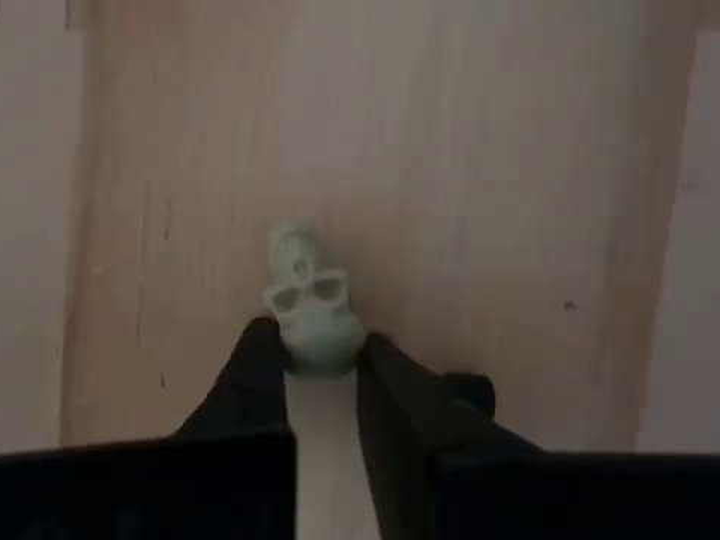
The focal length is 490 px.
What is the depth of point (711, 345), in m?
0.111
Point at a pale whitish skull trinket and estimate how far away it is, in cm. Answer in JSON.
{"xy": [308, 293], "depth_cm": 9.6}
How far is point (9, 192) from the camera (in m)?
0.107
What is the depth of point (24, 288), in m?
0.108
